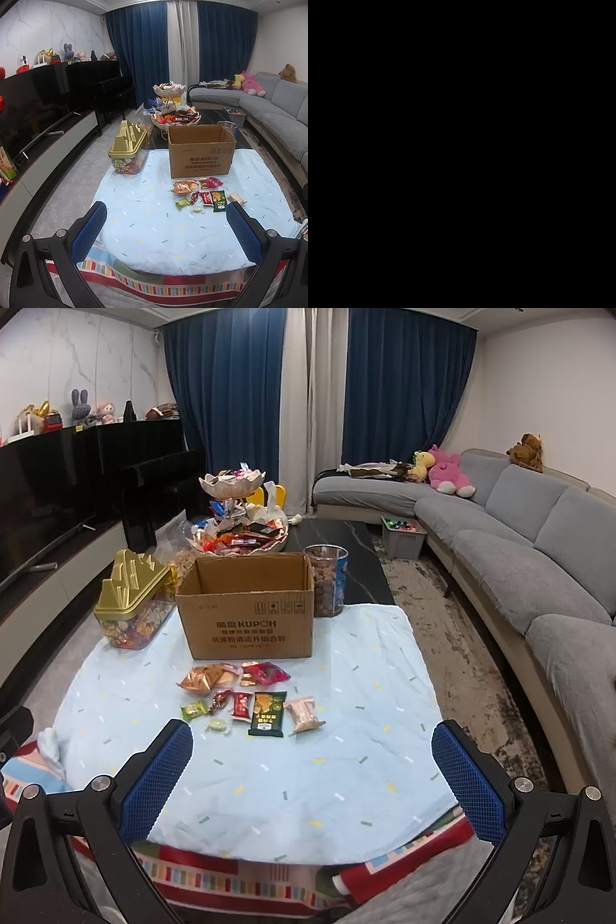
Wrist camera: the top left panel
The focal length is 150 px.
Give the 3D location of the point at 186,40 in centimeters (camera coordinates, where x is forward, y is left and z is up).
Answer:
(207.5, -53.7, 212.3)

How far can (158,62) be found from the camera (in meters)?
2.341

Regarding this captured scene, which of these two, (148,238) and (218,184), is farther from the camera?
(218,184)

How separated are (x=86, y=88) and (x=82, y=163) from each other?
98.8 cm

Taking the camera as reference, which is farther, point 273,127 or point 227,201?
point 273,127

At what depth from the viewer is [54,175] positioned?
1.114m

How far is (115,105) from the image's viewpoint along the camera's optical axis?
89.55 inches

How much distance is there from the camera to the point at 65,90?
1482 mm

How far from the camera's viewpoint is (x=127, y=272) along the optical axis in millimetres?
274

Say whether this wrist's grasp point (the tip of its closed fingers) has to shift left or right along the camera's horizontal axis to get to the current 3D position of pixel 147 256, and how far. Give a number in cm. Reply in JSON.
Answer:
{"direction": "left", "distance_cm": 3.2}

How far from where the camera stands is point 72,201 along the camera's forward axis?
101.4 centimetres

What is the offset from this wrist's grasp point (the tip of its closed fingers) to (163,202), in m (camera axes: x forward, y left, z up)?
(0.326, -0.020, -0.116)

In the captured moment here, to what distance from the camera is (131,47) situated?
7.409 feet

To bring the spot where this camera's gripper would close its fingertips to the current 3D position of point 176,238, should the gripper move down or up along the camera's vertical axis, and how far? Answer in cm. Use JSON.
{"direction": "down", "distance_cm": 18.5}

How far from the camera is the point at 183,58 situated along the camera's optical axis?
2.239m

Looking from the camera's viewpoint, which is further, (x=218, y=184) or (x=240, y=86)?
(x=240, y=86)

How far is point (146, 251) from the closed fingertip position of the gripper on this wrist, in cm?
28.6

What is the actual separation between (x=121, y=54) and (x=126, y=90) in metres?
0.959

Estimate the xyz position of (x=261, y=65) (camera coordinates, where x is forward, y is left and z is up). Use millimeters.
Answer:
(1959, -2123, 1878)

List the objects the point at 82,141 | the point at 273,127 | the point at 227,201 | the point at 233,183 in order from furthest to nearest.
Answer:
1. the point at 82,141
2. the point at 273,127
3. the point at 233,183
4. the point at 227,201

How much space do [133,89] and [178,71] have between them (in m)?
0.936

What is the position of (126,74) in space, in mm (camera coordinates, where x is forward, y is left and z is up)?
(2617, 591, 1611)

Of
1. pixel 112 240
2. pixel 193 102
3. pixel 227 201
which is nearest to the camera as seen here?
pixel 112 240

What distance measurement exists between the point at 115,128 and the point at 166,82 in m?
1.335

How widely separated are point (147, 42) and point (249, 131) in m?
2.325

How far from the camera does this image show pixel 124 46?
2240 mm

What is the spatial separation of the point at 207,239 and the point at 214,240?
0.066 ft
